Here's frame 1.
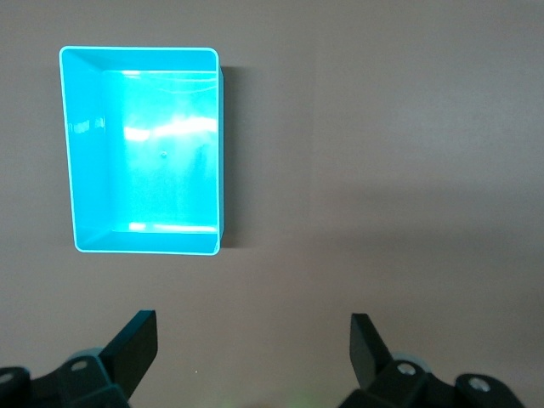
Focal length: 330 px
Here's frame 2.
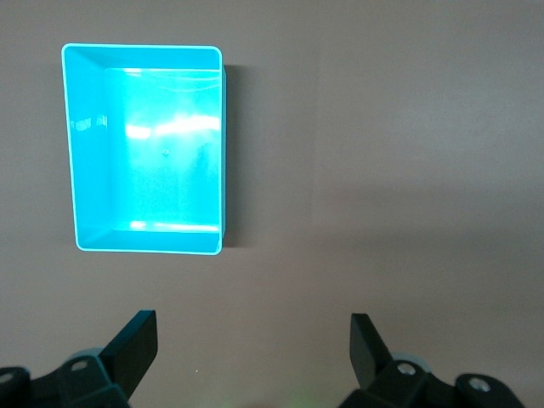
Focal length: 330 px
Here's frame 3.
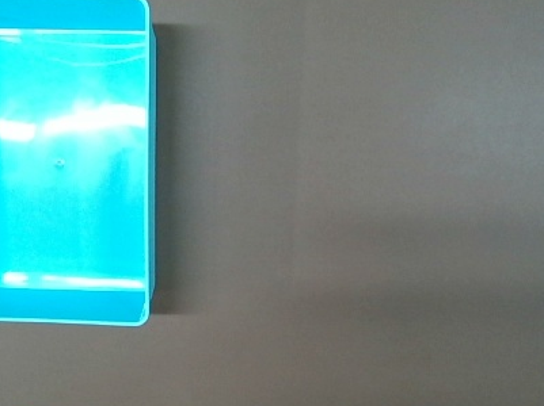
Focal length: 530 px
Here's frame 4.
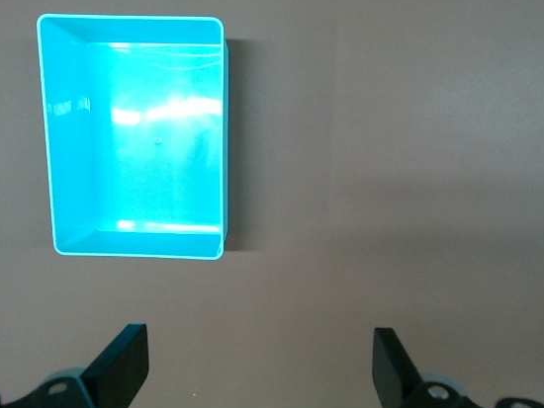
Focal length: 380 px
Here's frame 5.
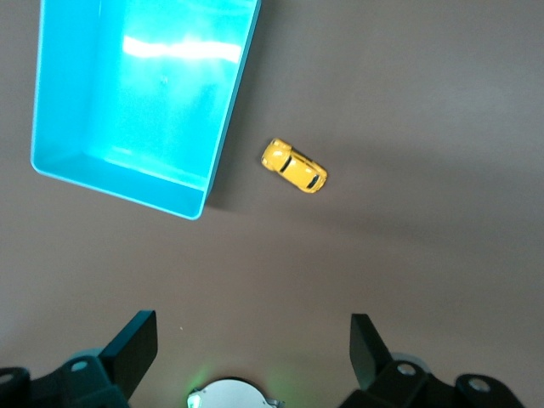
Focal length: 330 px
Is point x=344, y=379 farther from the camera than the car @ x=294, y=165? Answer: Yes
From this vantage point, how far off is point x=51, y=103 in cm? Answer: 43.4 centimeters
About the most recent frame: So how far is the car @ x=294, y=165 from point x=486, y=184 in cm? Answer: 30.9 centimeters
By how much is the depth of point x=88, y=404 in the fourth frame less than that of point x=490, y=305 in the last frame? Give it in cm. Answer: 48.6 centimeters
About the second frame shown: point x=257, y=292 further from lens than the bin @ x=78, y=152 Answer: Yes
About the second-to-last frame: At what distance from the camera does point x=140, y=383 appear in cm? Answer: 15.2 centimeters
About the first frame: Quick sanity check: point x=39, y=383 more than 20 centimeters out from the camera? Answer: No
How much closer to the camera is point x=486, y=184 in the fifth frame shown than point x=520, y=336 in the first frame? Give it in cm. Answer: 13.6 centimeters
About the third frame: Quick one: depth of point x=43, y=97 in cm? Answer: 58.5 centimeters
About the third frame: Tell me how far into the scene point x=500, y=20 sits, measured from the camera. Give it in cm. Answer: 61.7 centimeters
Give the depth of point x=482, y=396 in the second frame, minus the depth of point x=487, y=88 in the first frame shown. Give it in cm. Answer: -49.4 centimeters
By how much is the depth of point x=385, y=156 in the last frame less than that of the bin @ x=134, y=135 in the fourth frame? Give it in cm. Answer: 9.2 centimeters
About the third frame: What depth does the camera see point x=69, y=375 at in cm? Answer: 61.1 centimeters
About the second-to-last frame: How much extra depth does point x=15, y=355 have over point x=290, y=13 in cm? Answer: 10.6 centimeters
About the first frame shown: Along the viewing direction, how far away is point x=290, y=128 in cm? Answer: 59.8 centimeters
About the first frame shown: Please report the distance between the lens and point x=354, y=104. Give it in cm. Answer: 59.1 centimeters
